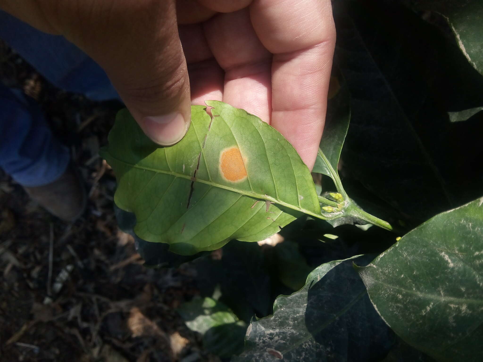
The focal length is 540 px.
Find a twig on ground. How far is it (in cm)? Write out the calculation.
Location: (51, 262)
Edge pixels: (48, 295), (52, 223)
Apparent size = sqrt((52 - 48)^2 + (295 - 223)^2) = 72 px
Actual size: about 12.7 cm
Distance from the camera = focal length * actual size / apparent size = 540 * 12.7 / 72 = 95.2 cm
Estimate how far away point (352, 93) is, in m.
0.56
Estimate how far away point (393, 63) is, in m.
0.54
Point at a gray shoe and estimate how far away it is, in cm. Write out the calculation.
Location: (62, 196)
Edge pixels: (27, 193), (86, 197)
Apparent size = sqrt((86 - 27)^2 + (197 - 193)^2) = 59 px
Actual size: about 10.6 cm
Distance from the camera = focal length * actual size / apparent size = 540 * 10.6 / 59 = 97.0 cm
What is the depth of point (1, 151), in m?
0.86
